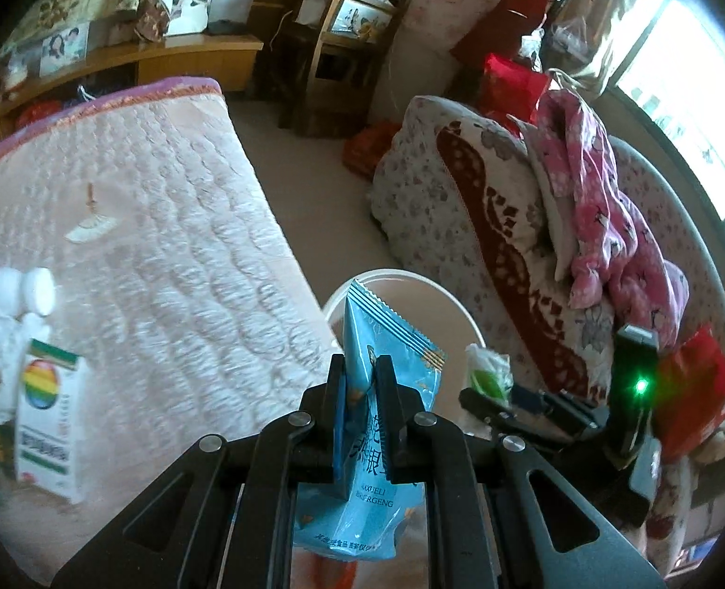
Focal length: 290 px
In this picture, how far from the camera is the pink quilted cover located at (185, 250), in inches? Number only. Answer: 8.7
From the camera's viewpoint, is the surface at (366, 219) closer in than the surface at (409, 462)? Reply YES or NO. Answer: NO
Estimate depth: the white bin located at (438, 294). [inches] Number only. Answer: 17.2
